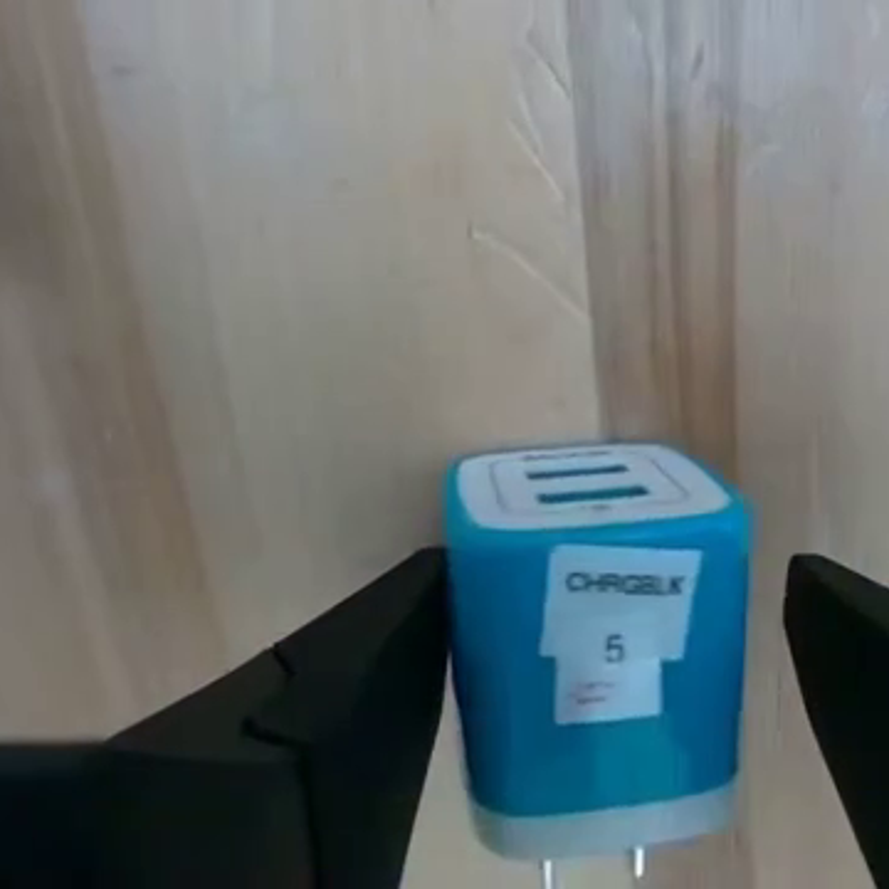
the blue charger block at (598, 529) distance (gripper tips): 3.2 centimeters
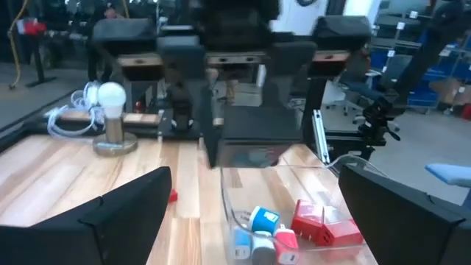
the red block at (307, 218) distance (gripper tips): 29.9 centimeters
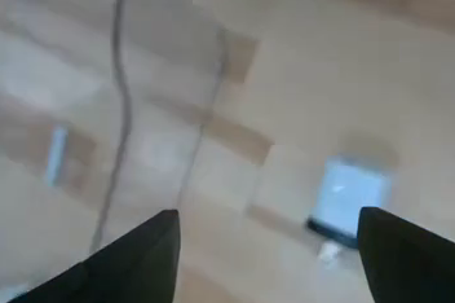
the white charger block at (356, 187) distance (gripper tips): 7.8 centimeters
